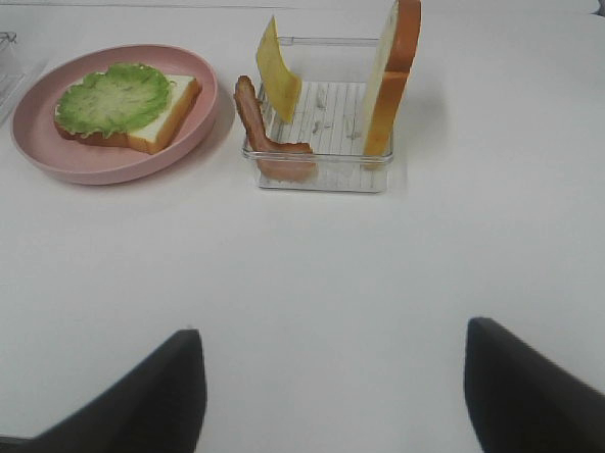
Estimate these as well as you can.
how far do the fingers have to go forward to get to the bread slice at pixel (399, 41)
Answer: 32.4 cm
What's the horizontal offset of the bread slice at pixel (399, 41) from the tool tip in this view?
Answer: 6.2 cm to the right
